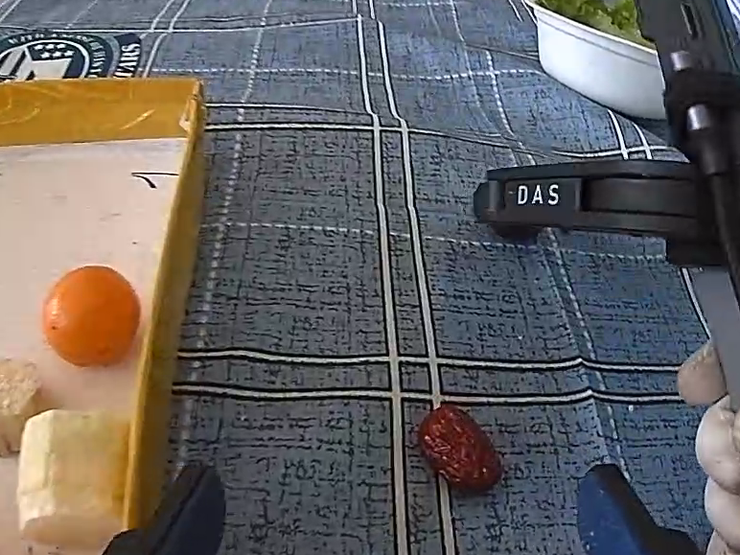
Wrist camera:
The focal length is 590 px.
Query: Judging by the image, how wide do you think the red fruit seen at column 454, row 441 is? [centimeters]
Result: 1.9 centimeters
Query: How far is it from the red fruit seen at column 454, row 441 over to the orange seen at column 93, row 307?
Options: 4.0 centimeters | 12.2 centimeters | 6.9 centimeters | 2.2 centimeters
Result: 12.2 centimeters
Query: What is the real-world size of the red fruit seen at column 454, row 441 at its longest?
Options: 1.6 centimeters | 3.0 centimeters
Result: 3.0 centimeters
